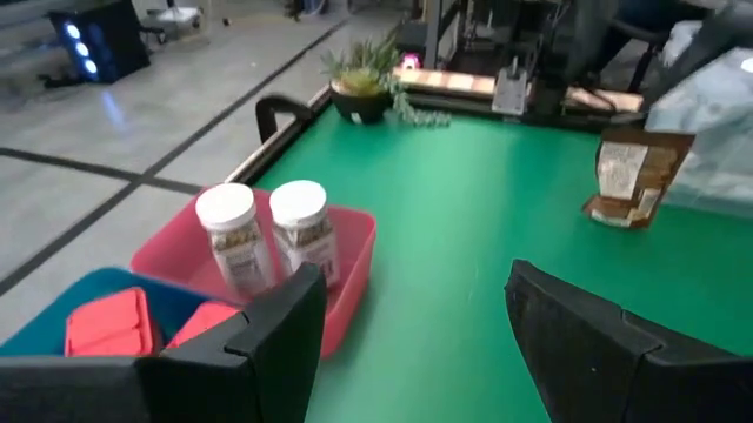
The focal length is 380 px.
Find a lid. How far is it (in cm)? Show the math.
Position in the image: (226, 209)
Opposite edges: (195, 206), (254, 206)
Size in pixels = 254 − 195 = 59 px
Real size ≈ 4.9 cm
Distance from the camera = focal length × real size ÷ size in pixels = 380 × 4.9 ÷ 59 = 31.6 cm
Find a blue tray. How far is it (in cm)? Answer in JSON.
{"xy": [38, 340], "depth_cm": 27.5}
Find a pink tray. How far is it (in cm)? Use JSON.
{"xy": [173, 259], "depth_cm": 35.9}
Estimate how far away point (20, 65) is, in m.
2.762
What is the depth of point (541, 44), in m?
0.577
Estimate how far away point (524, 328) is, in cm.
9.3
